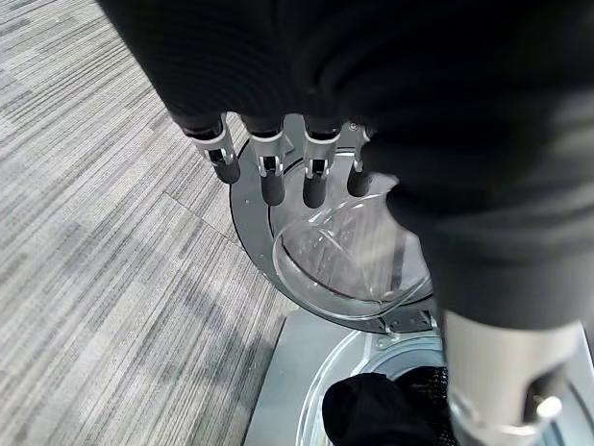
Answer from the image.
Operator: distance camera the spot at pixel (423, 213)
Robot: 2.4 inches
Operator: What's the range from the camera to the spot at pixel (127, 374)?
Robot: 20.1 inches
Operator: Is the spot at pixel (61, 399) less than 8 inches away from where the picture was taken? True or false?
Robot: false
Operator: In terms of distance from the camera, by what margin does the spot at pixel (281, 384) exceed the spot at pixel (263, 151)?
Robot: 17.0 inches
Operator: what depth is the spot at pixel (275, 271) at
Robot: 20.9 inches
